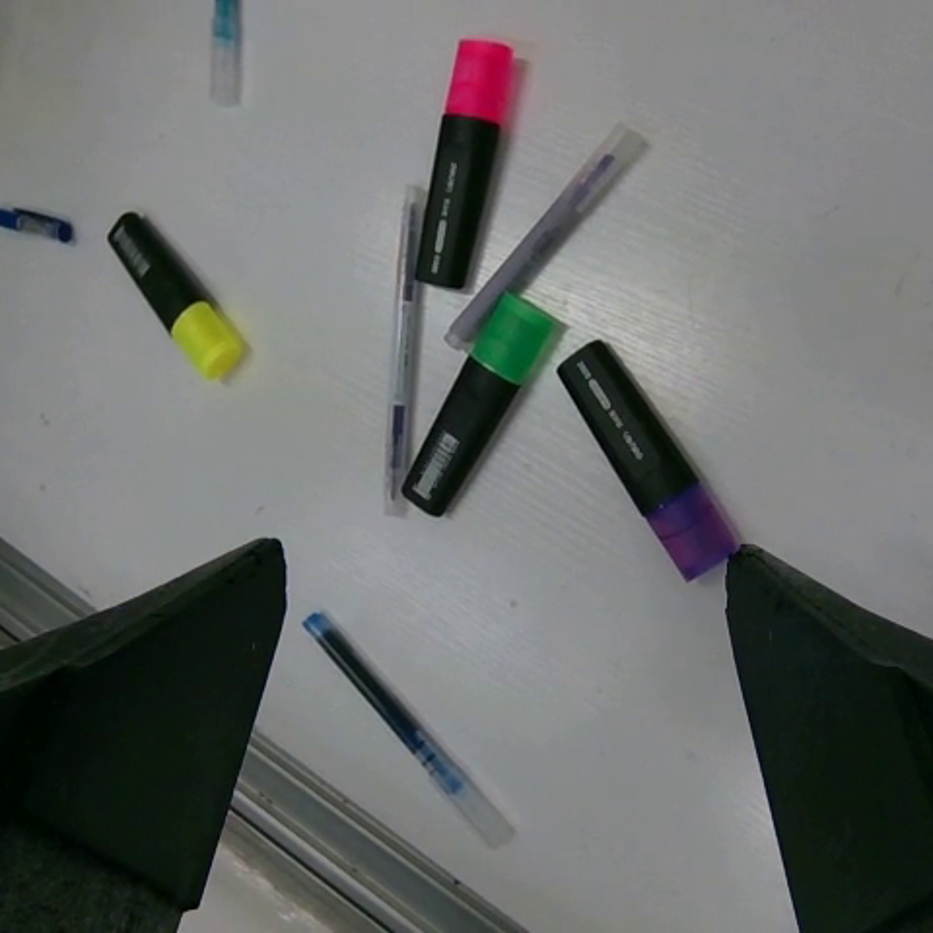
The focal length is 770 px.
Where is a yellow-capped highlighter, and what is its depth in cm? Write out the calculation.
Location: (210, 341)
Edge pixels: (154, 311), (195, 279)
Apparent span = √((195 - 154)² + (311 - 279)²) = 52 px
Physical span ≈ 2.7 cm
Distance from the camera = focal length · physical span / apparent span = 770 · 2.7 / 52 = 40.0 cm
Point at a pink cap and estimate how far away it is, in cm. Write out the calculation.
Location: (479, 96)
Edge pixels: (474, 117), (489, 41)
Apparent span = √((489 - 474)² + (117 - 41)²) = 77 px
Physical span ≈ 3.2 cm
Distance from the camera = focal length · physical span / apparent span = 770 · 3.2 / 77 = 32.0 cm
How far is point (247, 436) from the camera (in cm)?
39.5
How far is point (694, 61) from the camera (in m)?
0.308
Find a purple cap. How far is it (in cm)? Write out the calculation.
Location: (691, 525)
Edge pixels: (673, 500), (714, 565)
Apparent span = √((714 - 673)² + (565 - 500)²) = 77 px
Physical span ≈ 3.1 cm
Distance from the camera = focal length · physical span / apparent span = 770 · 3.1 / 77 = 31.0 cm
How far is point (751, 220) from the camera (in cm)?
30.3
